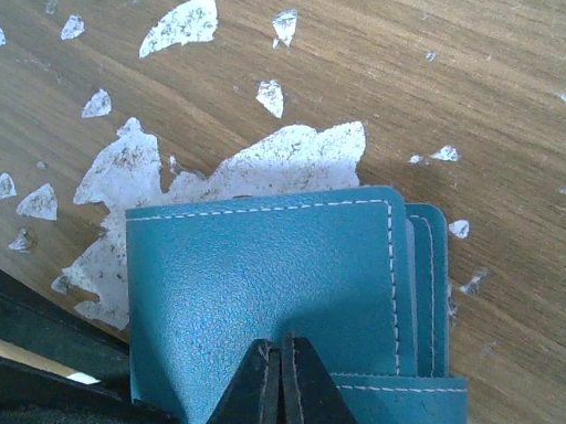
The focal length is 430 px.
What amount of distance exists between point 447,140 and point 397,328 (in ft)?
0.152

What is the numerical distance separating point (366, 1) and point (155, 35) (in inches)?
2.43

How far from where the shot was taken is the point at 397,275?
0.091 m

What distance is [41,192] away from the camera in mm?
140

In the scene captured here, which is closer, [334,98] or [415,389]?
[415,389]

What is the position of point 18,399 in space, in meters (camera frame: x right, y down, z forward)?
(-0.048, 0.034, 0.076)

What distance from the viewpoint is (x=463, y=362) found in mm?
103

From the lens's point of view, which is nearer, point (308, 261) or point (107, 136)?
point (308, 261)

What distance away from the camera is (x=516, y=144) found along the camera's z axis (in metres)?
0.099

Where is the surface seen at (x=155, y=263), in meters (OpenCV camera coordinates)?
(-0.031, 0.013, 0.106)

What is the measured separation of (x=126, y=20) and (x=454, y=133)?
10.1 cm

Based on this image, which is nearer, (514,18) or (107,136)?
(514,18)

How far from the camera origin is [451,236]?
0.104 m

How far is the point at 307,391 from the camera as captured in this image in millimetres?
68

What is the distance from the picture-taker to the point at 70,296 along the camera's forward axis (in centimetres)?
13.7

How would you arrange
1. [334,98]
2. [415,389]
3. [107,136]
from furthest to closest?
[107,136] → [334,98] → [415,389]

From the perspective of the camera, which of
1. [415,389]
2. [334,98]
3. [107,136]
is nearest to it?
[415,389]

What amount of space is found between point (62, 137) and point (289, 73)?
0.077 meters

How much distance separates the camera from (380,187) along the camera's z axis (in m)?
0.092

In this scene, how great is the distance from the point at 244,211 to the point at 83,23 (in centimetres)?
8.8

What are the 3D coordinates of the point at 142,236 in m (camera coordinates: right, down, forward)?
(-0.035, 0.006, 0.108)

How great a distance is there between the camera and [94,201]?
0.440ft

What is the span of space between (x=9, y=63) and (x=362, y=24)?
0.388 feet
